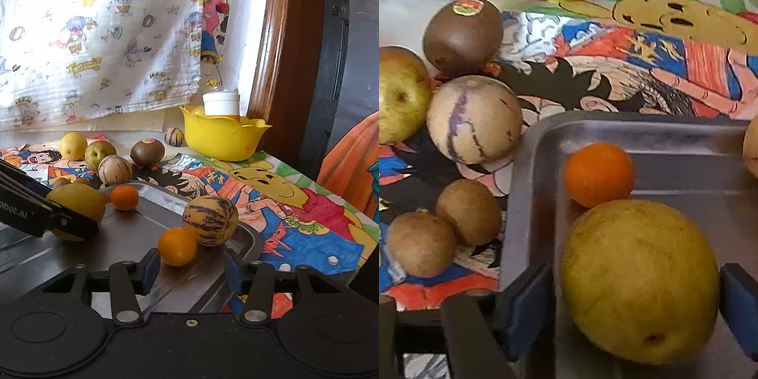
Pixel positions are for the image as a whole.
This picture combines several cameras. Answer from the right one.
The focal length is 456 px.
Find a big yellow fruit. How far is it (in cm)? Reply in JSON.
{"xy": [641, 280], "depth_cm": 11.6}
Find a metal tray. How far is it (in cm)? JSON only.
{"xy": [533, 166], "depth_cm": 21.9}
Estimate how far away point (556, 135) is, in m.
0.25
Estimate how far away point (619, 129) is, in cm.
25.9
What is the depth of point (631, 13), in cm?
44.0
